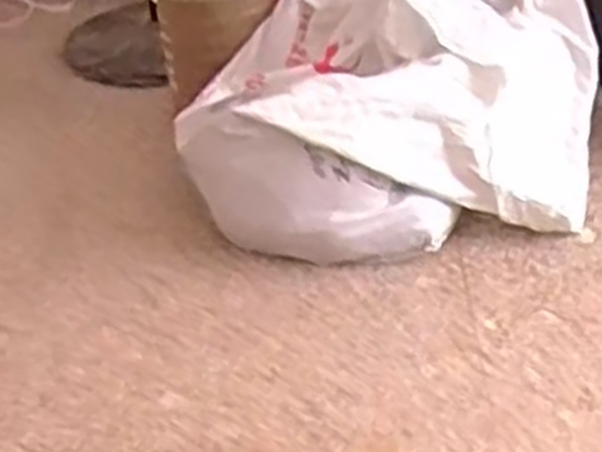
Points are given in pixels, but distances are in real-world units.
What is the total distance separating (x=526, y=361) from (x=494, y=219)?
0.303 m

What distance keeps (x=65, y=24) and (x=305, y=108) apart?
863 mm

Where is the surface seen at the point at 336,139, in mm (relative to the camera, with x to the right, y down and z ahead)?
(46, -112, 1368)

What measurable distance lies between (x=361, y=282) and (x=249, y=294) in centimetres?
15.3

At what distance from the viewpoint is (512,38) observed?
4.921 ft

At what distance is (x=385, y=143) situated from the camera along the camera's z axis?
140.2cm

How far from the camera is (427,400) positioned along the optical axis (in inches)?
48.90

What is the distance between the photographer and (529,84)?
4.865ft

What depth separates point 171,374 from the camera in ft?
4.269

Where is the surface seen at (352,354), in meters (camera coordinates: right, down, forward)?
(0.066, 0.162, 1.323)

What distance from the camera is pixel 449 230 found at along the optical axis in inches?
58.48

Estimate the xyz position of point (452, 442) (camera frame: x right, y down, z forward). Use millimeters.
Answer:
(172, 246, 1180)

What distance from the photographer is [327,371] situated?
129.6 centimetres

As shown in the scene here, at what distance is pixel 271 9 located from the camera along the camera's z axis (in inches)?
67.91

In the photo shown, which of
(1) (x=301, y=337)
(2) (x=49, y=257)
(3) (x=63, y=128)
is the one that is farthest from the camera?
(3) (x=63, y=128)

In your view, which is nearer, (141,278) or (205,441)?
(205,441)

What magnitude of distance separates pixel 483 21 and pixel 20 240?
0.754 m

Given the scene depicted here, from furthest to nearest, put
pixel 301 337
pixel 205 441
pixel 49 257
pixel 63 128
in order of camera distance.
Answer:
1. pixel 63 128
2. pixel 49 257
3. pixel 301 337
4. pixel 205 441

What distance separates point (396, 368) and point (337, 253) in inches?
8.39

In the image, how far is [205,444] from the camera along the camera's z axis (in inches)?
47.23

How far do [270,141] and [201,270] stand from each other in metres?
0.227

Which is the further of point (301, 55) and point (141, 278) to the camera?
point (301, 55)

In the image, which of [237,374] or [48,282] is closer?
[237,374]
